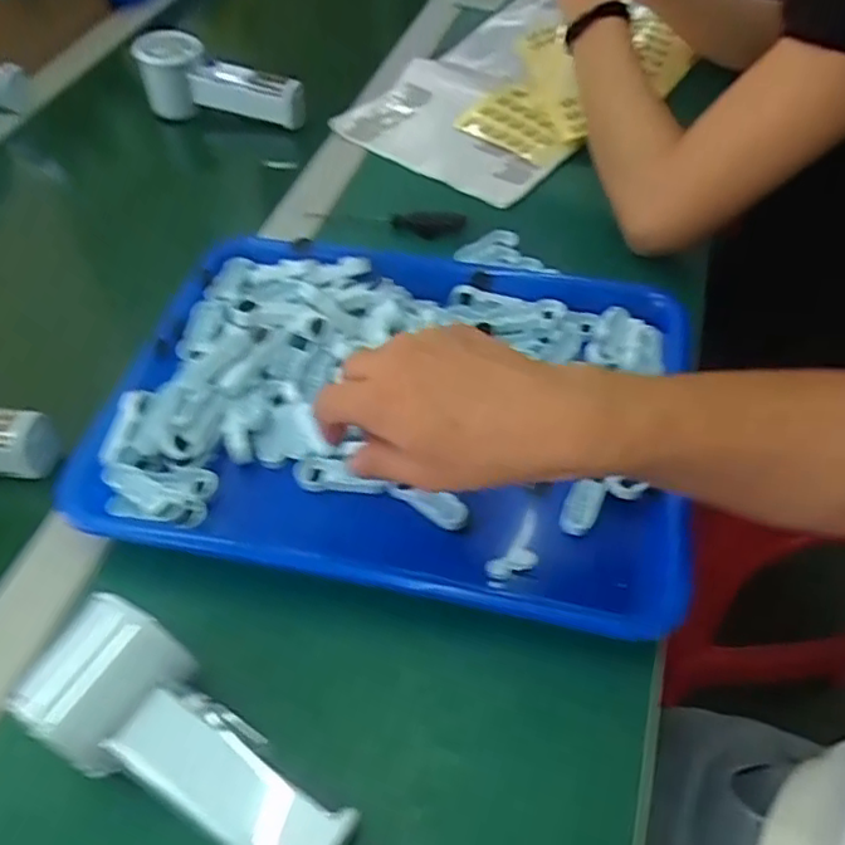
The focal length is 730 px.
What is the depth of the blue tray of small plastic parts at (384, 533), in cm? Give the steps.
Opposite edges: (59, 477), (689, 597)
Physical span: about 38.3 cm
Span in the image = sqrt((689 - 59)^2 + (597 - 477)^2) = 641 px
Depth = focal length * physical span / span in the image = 730 * 38.3 / 641 = 43.6 cm
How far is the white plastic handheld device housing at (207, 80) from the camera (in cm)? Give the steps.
Opposite edges: (138, 71), (302, 84)
Physical span: about 14.7 cm
Span in the image = sqrt((302 - 138)^2 + (84 - 71)^2) = 165 px
Depth = focal length * physical span / span in the image = 730 * 14.7 / 165 = 65.0 cm
